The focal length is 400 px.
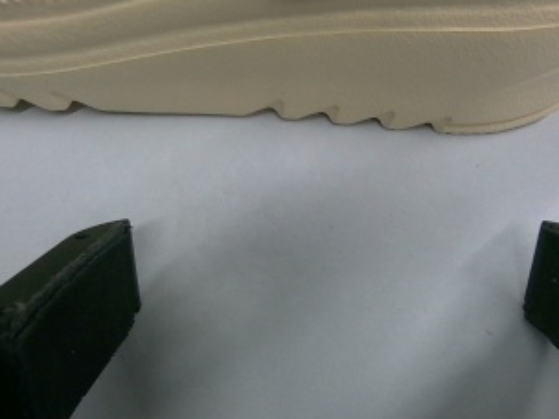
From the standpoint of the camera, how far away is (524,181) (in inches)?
4.55

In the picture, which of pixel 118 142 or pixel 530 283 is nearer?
pixel 530 283

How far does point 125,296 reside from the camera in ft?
0.273

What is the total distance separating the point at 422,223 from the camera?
112 mm

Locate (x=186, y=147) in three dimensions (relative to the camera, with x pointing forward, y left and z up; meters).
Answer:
(0.126, 0.029, 0.019)

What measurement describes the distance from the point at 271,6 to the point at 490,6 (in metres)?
0.050

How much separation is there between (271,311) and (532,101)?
9.5 centimetres

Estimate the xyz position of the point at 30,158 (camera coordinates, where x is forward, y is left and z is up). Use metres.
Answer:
(0.127, 0.078, 0.016)

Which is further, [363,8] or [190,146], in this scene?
[190,146]

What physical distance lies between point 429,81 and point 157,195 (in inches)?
3.28

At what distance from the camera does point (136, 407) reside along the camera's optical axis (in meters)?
0.091

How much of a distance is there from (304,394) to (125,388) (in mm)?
40

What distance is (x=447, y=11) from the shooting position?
9.1 centimetres

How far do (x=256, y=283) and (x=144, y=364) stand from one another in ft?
0.108

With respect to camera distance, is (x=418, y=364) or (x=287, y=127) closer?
(x=418, y=364)

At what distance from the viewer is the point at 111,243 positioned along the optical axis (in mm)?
78

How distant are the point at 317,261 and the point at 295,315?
0.051 feet

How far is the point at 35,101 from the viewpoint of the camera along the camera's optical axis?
0.128 metres

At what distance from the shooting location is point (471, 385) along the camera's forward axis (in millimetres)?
94

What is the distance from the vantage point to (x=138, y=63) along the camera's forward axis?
0.111m

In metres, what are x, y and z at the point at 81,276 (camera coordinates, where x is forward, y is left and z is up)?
(0.068, 0.033, -0.011)
